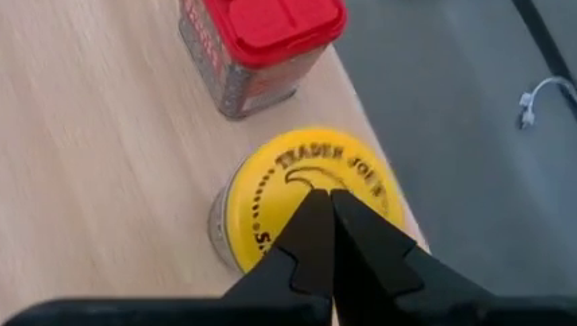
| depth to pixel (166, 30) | 228 mm |
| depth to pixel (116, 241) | 207 mm |
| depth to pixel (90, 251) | 204 mm |
